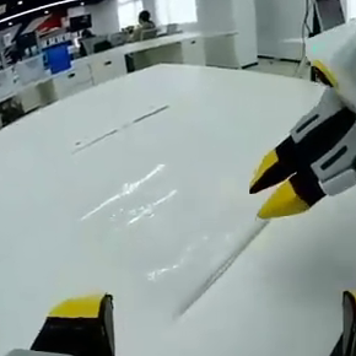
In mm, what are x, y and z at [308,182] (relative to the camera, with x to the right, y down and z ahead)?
(109, 4, 199)

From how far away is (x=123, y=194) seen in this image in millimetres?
398

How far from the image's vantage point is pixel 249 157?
0.430m

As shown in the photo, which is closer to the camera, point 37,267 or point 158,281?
point 158,281

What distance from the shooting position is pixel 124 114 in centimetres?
71.2

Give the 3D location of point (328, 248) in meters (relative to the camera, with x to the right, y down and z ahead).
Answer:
(0.166, 0.082, 0.250)

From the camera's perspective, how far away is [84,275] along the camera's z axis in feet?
0.919

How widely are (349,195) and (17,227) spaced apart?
519mm

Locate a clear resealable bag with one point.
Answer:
[154,227]

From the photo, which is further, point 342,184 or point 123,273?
point 123,273

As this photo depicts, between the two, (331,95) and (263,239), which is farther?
(263,239)

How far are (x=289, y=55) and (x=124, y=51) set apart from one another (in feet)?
11.268

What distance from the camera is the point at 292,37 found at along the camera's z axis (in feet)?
13.496

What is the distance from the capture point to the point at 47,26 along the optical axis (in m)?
5.526

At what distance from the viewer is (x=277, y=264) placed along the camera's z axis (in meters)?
0.251

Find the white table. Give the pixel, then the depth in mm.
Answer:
(9, 211), 411 mm

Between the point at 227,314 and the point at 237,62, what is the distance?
449.5 cm

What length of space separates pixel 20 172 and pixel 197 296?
0.507 m

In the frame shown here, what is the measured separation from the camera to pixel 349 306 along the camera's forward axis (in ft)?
0.265
